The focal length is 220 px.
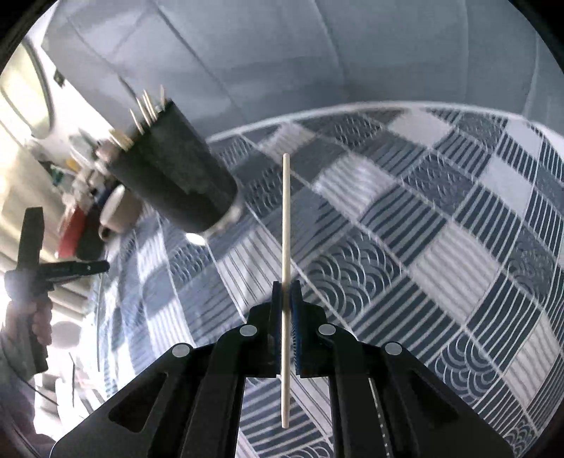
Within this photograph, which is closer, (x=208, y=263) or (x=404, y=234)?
(x=404, y=234)

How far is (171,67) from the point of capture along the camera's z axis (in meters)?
0.267

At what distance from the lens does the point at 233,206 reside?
0.282m

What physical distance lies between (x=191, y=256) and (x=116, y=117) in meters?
0.480

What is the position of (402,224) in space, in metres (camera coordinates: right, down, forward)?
(0.121, -0.010, 0.191)

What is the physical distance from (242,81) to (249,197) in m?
0.209

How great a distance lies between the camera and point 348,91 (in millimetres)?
278

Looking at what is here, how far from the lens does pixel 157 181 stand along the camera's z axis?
19.7 cm

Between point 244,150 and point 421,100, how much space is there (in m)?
0.320

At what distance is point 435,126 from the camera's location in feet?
0.740

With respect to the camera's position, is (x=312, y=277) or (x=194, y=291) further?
(x=194, y=291)

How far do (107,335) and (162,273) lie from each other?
21.3 cm

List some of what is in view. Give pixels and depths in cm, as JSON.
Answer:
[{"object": "quilted cloth", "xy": [441, 247], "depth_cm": 16.4}]

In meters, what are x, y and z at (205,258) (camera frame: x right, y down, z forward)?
(-0.099, 0.032, 0.272)

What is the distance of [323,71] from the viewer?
0.255 meters

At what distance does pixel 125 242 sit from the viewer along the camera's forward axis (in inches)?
15.67

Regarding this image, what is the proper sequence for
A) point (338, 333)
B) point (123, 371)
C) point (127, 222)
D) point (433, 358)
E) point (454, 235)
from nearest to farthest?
point (338, 333) < point (433, 358) < point (454, 235) < point (123, 371) < point (127, 222)

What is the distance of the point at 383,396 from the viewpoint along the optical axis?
52 mm
